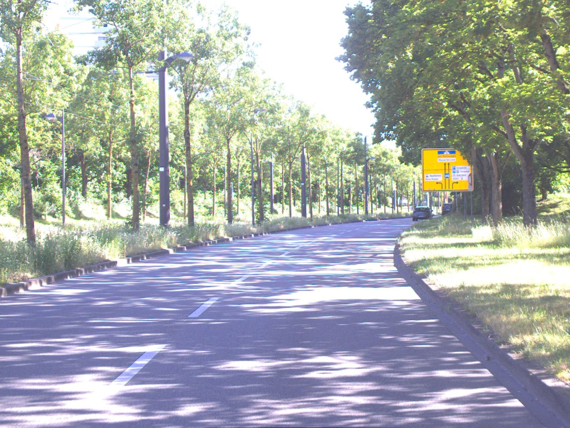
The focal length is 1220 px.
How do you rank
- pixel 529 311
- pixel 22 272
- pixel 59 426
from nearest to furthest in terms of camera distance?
pixel 59 426
pixel 529 311
pixel 22 272

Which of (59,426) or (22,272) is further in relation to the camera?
(22,272)

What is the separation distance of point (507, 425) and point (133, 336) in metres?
6.02

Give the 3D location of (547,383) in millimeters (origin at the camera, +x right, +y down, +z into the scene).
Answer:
(2003, 1287, 9308)

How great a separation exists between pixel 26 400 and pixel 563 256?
1866cm

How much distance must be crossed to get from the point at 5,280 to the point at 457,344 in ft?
29.7

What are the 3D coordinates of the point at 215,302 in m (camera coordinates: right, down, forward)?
(-1.00, 1.27, 17.65)

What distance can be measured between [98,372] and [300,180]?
223 feet

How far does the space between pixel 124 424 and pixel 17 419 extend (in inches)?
30.5

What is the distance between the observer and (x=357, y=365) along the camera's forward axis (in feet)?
36.2

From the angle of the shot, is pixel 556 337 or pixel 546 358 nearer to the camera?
pixel 546 358

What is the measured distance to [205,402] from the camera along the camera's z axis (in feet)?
29.9

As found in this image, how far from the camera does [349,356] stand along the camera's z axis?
11715 mm

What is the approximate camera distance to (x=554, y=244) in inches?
1193

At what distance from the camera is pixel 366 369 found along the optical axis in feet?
35.6

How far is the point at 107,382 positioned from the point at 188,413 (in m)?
1.59

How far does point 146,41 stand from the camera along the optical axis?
114ft

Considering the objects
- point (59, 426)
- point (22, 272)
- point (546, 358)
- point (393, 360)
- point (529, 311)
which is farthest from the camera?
point (22, 272)

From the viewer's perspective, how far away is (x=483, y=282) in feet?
61.9

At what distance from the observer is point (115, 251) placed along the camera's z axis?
27.6m

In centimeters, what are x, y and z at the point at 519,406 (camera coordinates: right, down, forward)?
(173, 141, 901)

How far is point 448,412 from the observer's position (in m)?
8.68
